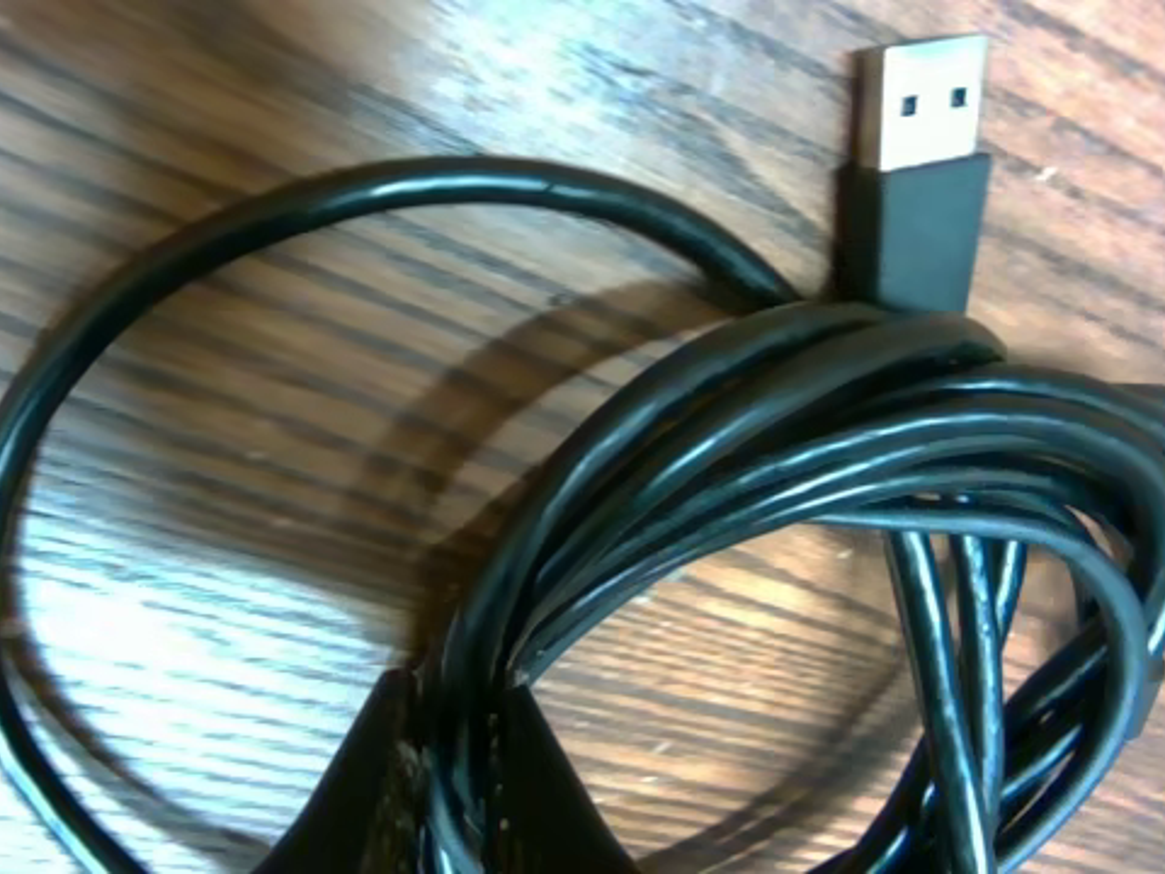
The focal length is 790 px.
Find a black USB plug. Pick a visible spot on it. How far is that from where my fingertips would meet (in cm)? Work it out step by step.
Where the fingertips would meet: at (458, 717), depth ≈ 9.5 cm
Black USB plug: at (913, 178), depth ≈ 8.9 cm
Ahead = object depth - fingertip depth = 8.9 - 9.5 = -0.6 cm
Right of the fingertips ≈ 5.2 cm
Down from the fingertips ≈ -6.3 cm
Straight-line distance = sqrt(ahead^2 + right^2 + down^2) = sqrt((-0.6)^2 + 5.2^2 + (-6.3)^2) = 8.2 cm
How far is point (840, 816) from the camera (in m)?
0.14
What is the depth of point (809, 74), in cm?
8.8
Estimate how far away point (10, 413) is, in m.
0.08
